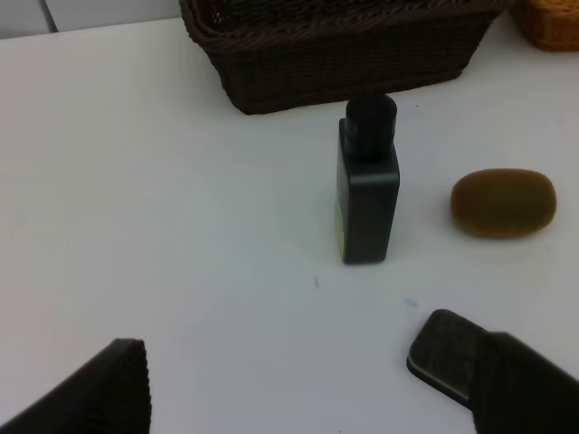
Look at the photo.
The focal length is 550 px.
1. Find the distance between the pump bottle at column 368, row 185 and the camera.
That's 14.5 inches.
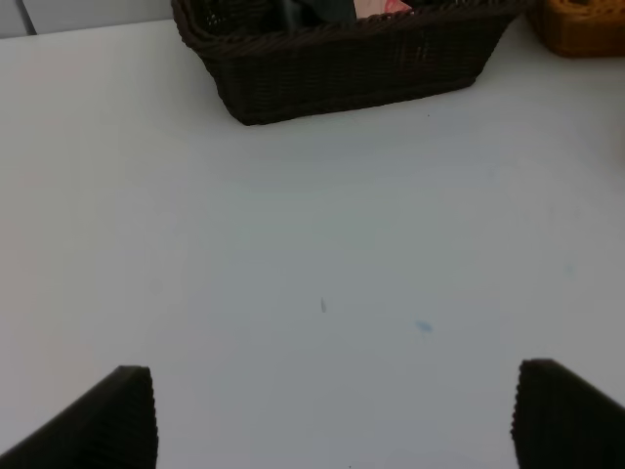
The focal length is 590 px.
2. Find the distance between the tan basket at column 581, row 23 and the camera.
That's 19.5 inches.
